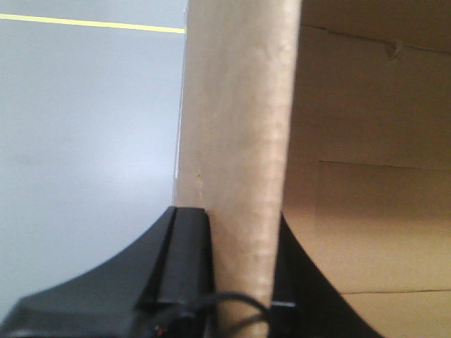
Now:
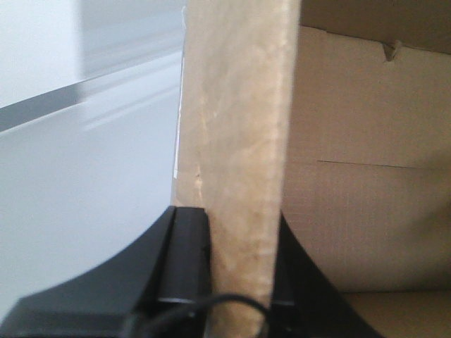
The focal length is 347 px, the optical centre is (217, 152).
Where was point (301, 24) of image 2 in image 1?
[302, 24]
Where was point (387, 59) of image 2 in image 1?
[389, 58]
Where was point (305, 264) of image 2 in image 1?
on the gripper
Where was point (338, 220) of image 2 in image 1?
[340, 221]
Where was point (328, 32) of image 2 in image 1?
[329, 33]
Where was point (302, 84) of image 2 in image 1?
[304, 85]
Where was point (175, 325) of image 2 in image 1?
on the gripper
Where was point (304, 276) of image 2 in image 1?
on the gripper
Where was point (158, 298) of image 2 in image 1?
on the gripper
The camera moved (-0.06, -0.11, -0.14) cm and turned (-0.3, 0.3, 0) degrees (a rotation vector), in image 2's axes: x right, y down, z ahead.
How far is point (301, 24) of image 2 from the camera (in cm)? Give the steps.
Match in image 1: (302, 24)
Lens distortion: small
With the camera's turn undone = (302, 24) rotated by (0.3, -0.3, 0) degrees = (300, 22)
Parallax in y = 22 − 24 = -2 px, too small to triangulate
Estimated depth ≈ 35.4 cm
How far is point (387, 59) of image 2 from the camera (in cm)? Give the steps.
Match in image 1: (389, 58)
Lens distortion: small
With the camera's turn undone = (389, 58) rotated by (0.3, -0.3, 0) degrees = (387, 56)
Parallax in y = 56 − 59 = -3 px, too small to triangulate
Estimated depth ≈ 35.1 cm
